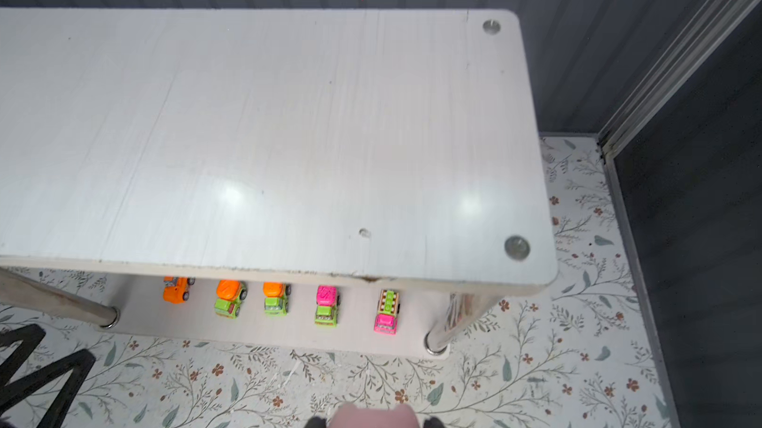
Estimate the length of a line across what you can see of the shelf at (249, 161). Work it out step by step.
Physical size ≈ 35.3 cm
Endpoints: (248, 342), (250, 10)
Size in the image = √((250 - 248)² + (342 - 10)²) = 332 px
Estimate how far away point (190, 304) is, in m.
0.450
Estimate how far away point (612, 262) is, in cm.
51.8
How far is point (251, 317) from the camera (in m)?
0.441
